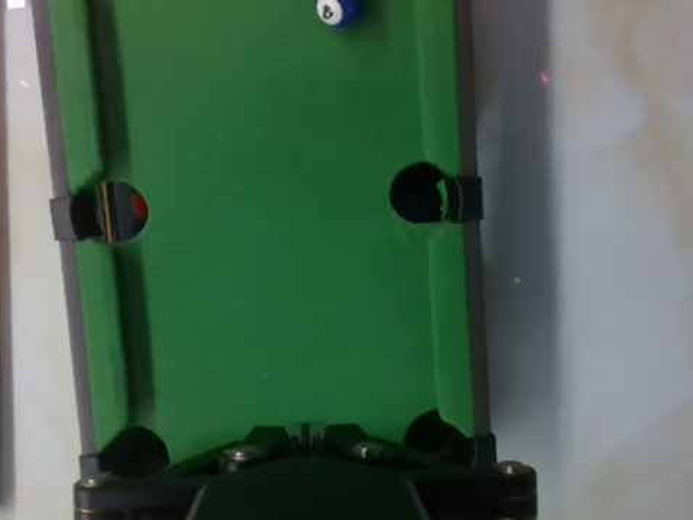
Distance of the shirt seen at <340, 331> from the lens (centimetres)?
not found
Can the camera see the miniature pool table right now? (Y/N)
Y
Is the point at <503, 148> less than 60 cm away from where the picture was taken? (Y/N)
Y
